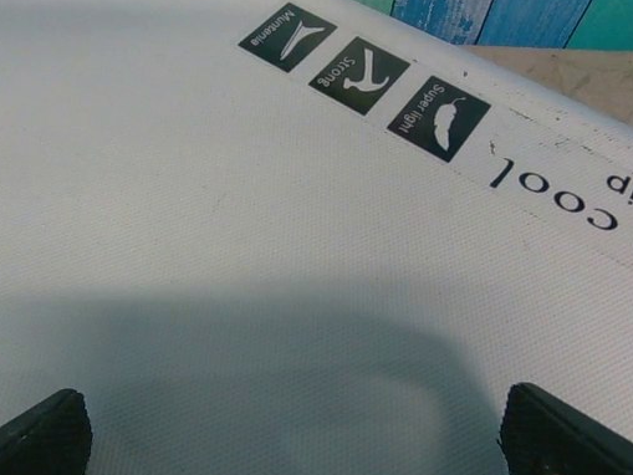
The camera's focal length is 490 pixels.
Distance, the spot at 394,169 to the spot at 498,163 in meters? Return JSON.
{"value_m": 0.033}
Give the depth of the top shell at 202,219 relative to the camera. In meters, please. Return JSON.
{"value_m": 0.133}
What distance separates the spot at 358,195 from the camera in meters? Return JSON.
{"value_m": 0.142}
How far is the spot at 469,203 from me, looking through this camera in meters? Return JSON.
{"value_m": 0.144}
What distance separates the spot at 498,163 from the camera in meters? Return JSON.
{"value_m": 0.154}
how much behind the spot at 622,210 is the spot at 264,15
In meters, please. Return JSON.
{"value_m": 0.039}
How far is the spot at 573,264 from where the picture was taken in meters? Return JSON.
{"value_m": 0.135}
